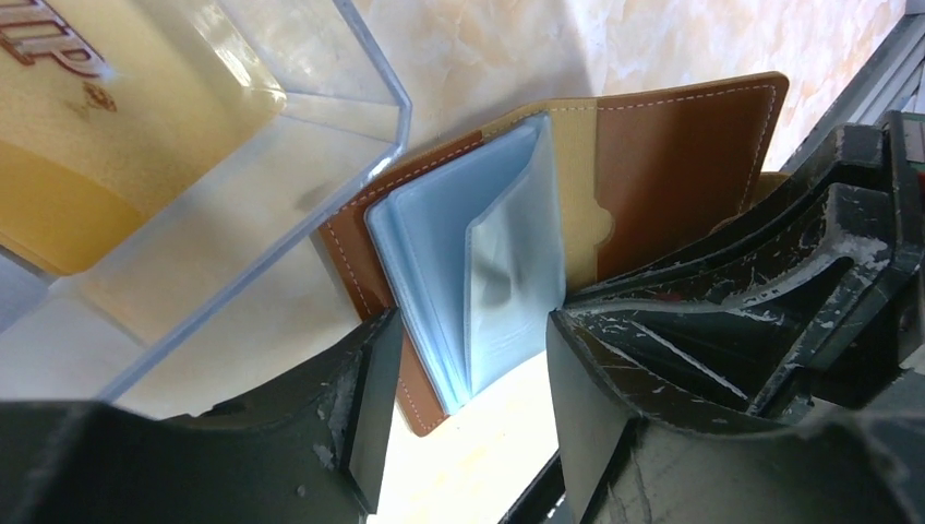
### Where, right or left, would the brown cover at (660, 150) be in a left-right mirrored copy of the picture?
left

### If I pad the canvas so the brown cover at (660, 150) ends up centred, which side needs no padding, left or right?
left

